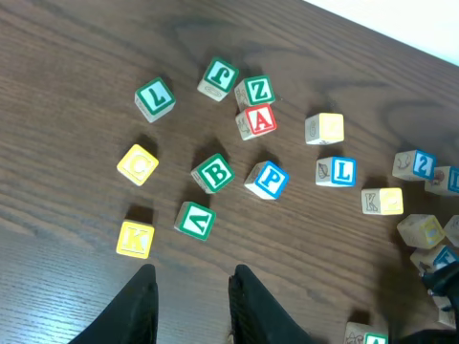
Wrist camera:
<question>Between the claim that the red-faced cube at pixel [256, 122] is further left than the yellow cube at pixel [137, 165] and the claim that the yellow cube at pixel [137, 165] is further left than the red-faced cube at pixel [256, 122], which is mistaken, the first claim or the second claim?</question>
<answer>the first claim</answer>
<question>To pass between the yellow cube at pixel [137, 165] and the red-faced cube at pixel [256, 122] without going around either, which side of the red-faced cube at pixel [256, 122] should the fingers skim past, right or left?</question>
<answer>left</answer>
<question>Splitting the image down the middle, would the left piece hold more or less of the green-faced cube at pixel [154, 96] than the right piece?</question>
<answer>more</answer>
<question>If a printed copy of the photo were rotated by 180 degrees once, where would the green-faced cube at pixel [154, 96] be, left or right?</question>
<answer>right</answer>
